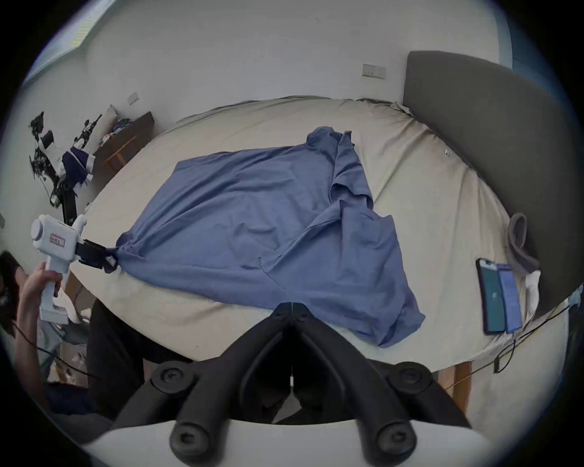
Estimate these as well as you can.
Q1. Looking at this photo, is the spot at pixel [380, 287] or the spot at pixel [190, 110] farther from where the picture was taken?
A1. spot at pixel [190, 110]

Q2. Tell me how far into the scene the spot at pixel [213, 170] sits, measured from the camera. (Unit: m) Leave out the unit.
A2. 0.444

Q3. What distance is the spot at pixel [192, 116] from the camera at in m? Leave out the unit.
A3. 1.129

Q4. For the log: distance between the spot at pixel [365, 257] and the spot at pixel [213, 170] in m? Leave out the unit.
A4. 0.447

